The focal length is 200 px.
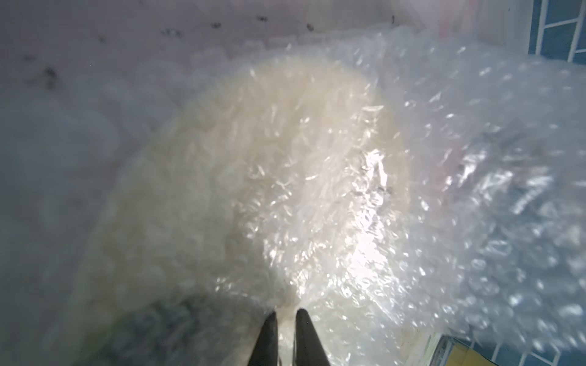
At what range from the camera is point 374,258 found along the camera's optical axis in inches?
4.24

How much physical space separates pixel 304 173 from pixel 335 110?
0.025 m

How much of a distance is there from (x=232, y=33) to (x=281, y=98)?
22mm

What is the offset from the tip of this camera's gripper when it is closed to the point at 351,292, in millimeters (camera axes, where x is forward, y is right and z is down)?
(16, 34, 1)

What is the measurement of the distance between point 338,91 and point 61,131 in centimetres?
7.9

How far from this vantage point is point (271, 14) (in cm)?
6.5

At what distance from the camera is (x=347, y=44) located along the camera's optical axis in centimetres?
7.9

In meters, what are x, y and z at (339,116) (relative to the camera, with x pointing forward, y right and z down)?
(0.078, 0.019, -0.026)

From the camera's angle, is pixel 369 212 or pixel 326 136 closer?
pixel 326 136

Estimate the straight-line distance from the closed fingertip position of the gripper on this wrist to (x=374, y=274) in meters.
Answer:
0.049

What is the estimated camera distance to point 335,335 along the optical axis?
0.112 m

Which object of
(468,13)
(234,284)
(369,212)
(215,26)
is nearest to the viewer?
(215,26)

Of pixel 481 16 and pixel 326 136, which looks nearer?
pixel 326 136

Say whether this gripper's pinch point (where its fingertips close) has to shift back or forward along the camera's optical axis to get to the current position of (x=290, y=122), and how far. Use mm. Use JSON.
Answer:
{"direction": "back", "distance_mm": 25}

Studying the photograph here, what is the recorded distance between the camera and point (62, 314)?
53mm

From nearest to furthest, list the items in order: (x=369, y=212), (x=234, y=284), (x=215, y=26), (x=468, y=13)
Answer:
(x=215, y=26), (x=234, y=284), (x=369, y=212), (x=468, y=13)

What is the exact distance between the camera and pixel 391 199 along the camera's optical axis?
0.097m

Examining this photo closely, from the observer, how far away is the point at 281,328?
0.092m

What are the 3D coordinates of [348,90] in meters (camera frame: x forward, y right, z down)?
(0.079, 0.023, -0.036)

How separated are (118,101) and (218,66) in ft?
0.089

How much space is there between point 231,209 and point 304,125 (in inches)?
1.48

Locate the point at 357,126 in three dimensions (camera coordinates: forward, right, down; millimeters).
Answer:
(83, 28, -24)

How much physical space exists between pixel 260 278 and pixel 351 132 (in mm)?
67

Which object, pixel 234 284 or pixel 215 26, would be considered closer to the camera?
pixel 215 26

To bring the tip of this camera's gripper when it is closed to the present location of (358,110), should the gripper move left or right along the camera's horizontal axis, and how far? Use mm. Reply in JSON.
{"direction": "right", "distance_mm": 28}

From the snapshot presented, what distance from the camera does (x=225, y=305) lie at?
0.254 feet

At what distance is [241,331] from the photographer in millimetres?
83
